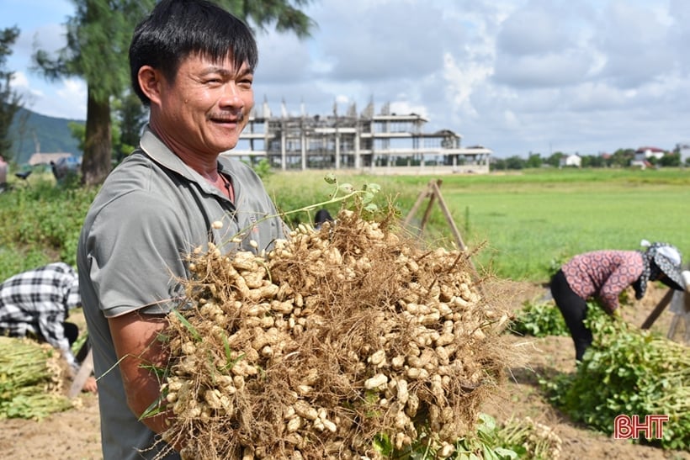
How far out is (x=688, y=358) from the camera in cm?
490

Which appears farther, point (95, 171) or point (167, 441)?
point (95, 171)

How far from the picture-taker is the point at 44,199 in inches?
473

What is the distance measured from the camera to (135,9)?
11.2 m

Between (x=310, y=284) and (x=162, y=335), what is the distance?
38 cm

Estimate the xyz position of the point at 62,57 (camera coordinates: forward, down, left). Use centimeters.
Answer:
(1111, -327, 536)

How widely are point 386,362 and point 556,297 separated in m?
4.96

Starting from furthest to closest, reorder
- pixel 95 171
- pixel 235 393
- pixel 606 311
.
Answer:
pixel 95 171
pixel 606 311
pixel 235 393

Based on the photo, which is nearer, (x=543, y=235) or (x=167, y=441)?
(x=167, y=441)

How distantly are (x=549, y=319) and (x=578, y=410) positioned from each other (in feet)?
8.52

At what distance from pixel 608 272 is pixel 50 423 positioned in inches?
208

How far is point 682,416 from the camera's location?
470 centimetres

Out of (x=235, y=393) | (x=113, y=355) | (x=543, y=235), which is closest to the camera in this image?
(x=235, y=393)

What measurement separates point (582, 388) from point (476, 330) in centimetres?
445

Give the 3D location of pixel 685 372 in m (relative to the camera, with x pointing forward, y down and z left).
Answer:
(4.86, 1.18, -2.83)

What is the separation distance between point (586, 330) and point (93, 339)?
536 cm

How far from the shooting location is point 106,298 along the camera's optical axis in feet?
4.66

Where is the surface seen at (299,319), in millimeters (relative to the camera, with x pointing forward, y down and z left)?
(1465, 223, 115)

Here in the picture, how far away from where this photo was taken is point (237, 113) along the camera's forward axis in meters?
1.78

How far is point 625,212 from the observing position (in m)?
24.7

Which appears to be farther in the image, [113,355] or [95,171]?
[95,171]

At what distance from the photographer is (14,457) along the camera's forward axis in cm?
443

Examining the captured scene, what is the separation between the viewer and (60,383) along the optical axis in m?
5.46
